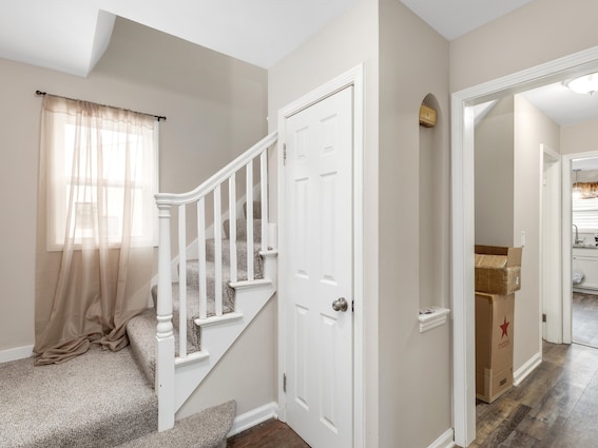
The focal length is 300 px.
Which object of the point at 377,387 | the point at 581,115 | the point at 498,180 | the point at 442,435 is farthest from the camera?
the point at 581,115

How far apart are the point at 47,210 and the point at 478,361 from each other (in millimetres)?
3583

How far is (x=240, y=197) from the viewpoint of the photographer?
3.45 metres

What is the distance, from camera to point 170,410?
5.51 feet

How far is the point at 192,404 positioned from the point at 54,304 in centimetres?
149

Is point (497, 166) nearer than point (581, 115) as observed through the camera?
Yes

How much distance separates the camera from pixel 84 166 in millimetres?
2464

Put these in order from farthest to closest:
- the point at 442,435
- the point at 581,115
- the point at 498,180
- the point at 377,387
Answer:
the point at 581,115
the point at 498,180
the point at 442,435
the point at 377,387

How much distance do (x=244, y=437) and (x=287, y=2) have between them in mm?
2575

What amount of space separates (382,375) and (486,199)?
2014 millimetres

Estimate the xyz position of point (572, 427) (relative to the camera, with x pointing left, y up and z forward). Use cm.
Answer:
(-185, -137, 202)

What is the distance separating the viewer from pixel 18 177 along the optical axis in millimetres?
2331

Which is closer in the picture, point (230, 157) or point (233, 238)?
point (233, 238)

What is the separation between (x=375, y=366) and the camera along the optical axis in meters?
1.46

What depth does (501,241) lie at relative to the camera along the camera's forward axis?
259cm

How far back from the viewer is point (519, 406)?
7.44ft

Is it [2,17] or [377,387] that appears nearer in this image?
[377,387]

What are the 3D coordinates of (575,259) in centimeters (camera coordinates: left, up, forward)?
(-549, -71, 593)

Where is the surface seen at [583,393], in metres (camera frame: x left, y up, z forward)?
(-2.30, -1.37, 2.41)

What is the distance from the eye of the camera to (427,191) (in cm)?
181

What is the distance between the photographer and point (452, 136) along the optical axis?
1810mm

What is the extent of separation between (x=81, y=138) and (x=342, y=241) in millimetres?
2296

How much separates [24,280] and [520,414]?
385 cm
